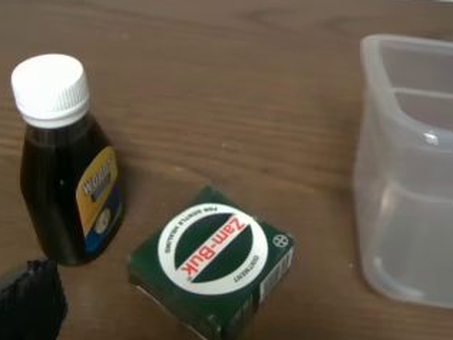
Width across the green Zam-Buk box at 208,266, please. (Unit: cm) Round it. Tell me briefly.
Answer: The real width of the green Zam-Buk box at 208,266 is roughly 6 cm.
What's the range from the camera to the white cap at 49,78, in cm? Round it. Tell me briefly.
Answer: Along the camera's viewing axis, the white cap at 49,78 is 20 cm out.
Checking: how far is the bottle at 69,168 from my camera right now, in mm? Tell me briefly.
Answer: The camera is separated from the bottle at 69,168 by 215 mm.
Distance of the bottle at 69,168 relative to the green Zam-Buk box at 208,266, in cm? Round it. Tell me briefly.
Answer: Going straight from the green Zam-Buk box at 208,266 to the bottle at 69,168 covers 8 cm.
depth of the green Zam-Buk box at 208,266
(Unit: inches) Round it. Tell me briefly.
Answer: The green Zam-Buk box at 208,266 has a depth from the camera of 9 in.
